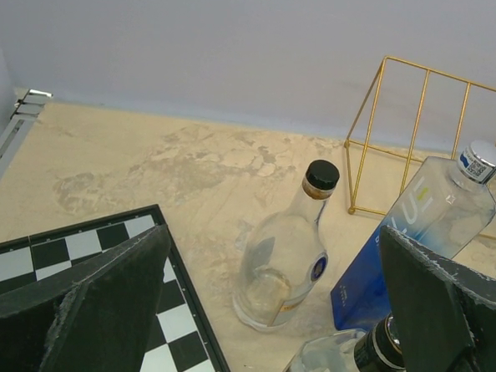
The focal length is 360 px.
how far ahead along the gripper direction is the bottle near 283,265 9.1 cm
